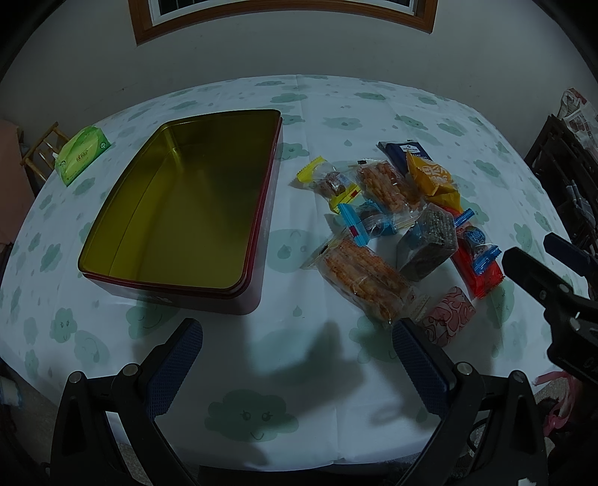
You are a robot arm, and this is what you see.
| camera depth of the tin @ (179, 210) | 22.8 cm |
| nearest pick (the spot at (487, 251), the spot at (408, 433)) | the spot at (408, 433) |
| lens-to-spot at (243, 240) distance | 20.8 cm |
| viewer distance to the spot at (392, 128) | 32.0 cm |
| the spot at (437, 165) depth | 20.4 cm |
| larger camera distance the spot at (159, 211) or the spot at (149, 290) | the spot at (159, 211) |
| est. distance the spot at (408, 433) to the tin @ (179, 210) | 30.6 cm |
